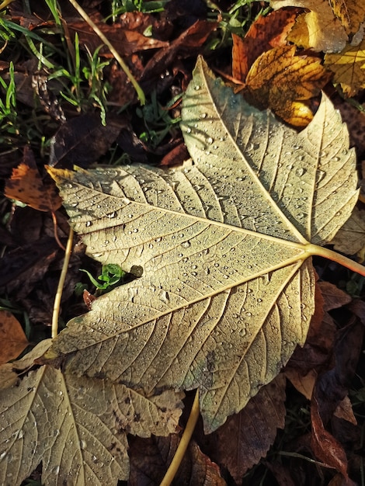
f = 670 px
The dark brown leaf in shadow seen at (249, 431) sits 28.1 centimetres from the camera.
Measured point to point, the surface at (210, 202) and the small green sprout seen at (107, 277) are 6.2 centimetres apart.
Measured from the camera, the leaf stem seen at (61, 284) is 30.3 centimetres away.
The depth of the small green sprout seen at (107, 277) is 30.0 centimetres.
The estimated depth of the surface at (101, 280) from the camera is 30.7 centimetres.
A string stretched from the surface at (101, 280) to the dark brown leaf in shadow seen at (249, 431) would measure 9.4 centimetres.
The z-distance from the camera to the surface at (157, 232) is 26.9 centimetres.
In this image, the depth of the surface at (351, 113) is roughly 31.1 centimetres.
